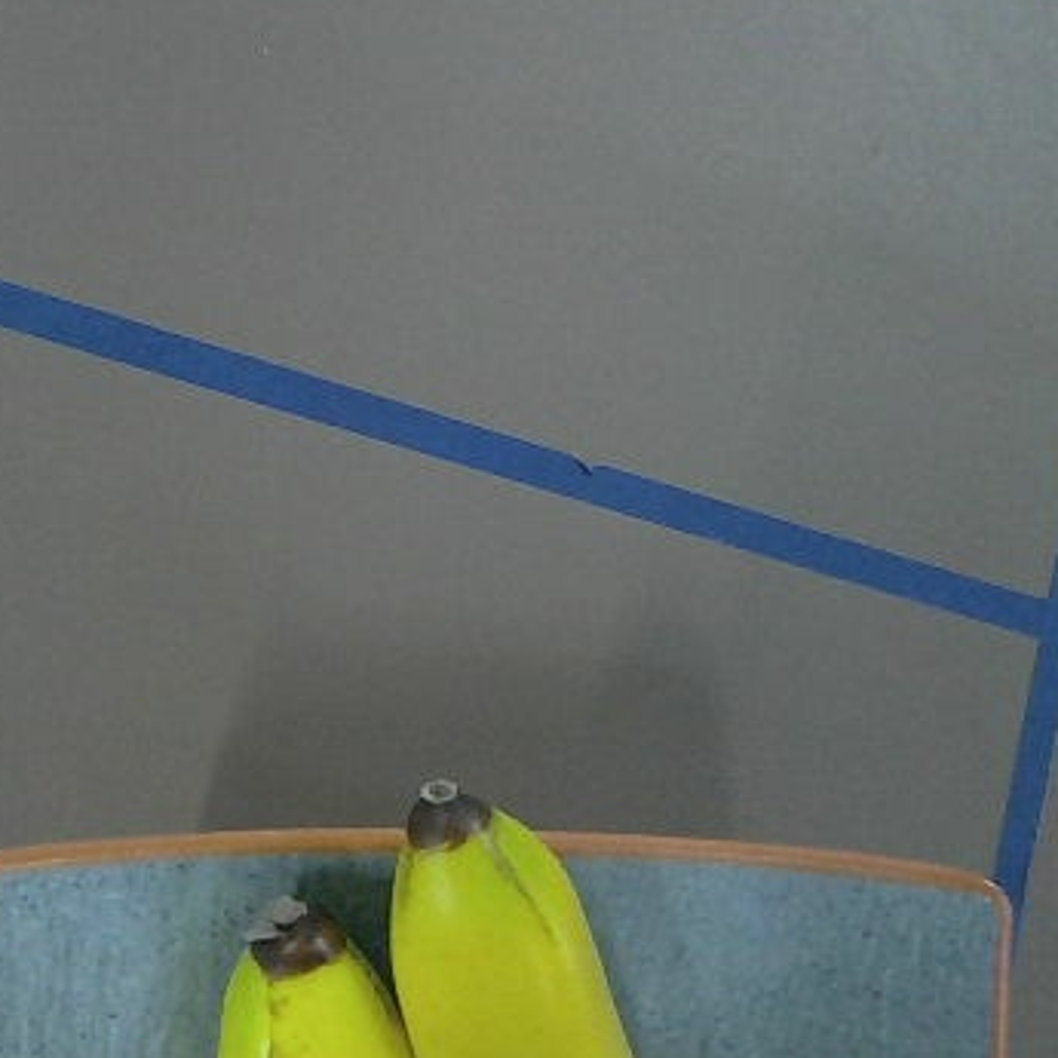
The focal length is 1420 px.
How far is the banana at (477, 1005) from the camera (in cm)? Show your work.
Physical size ≈ 3.7 cm
Edges: (408, 1029), (603, 964)
Size in the image = √((603 - 408)² + (1029 - 964)²) = 206 px
Depth = focal length × physical size / size in the image = 1420 × 3.7 / 206 = 25.5 cm
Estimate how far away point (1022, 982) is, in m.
0.360
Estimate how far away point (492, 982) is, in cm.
24.8
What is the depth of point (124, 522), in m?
0.321
